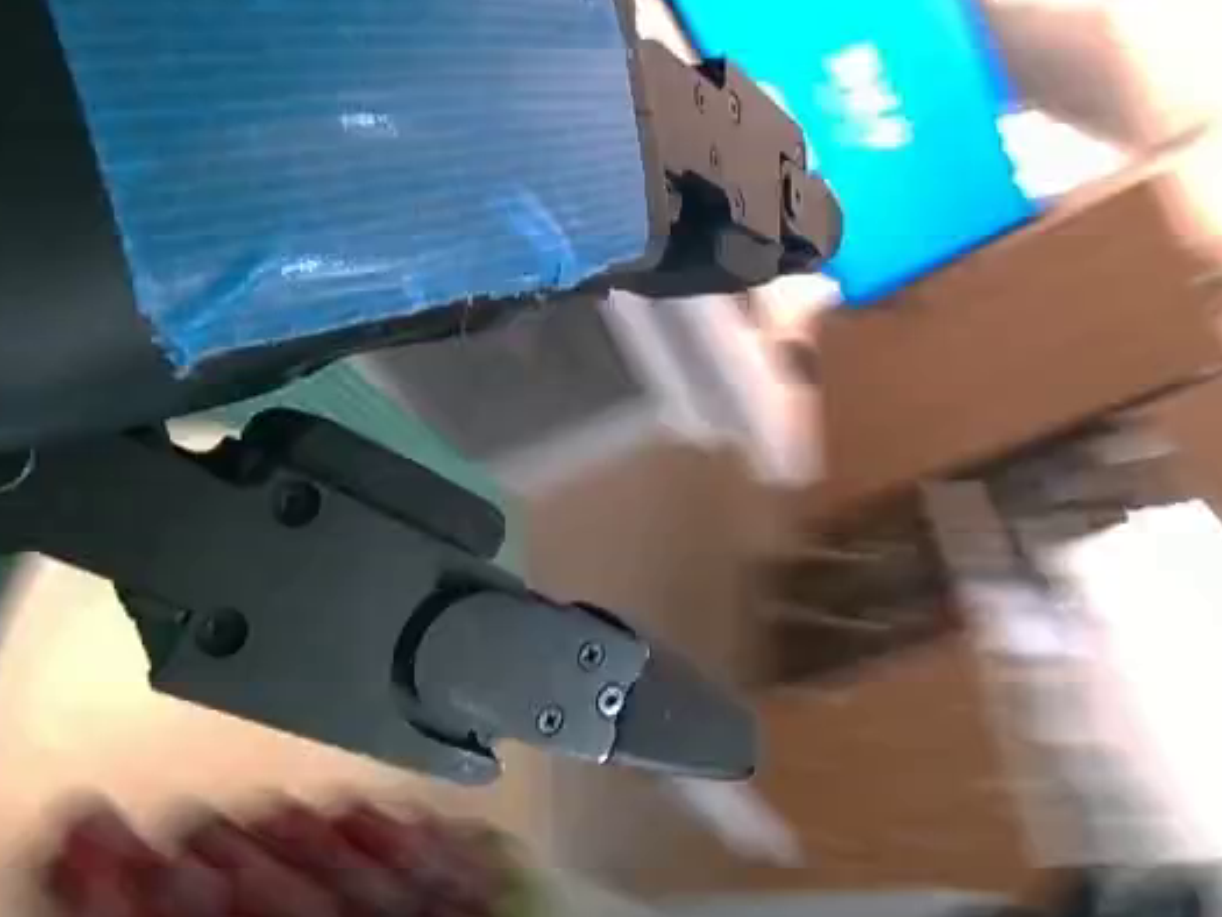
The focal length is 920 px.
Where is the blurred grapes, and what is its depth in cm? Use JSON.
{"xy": [280, 904], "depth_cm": 28.7}
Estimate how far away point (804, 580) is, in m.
3.383
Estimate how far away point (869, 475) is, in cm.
356.6
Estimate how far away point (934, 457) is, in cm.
345.8
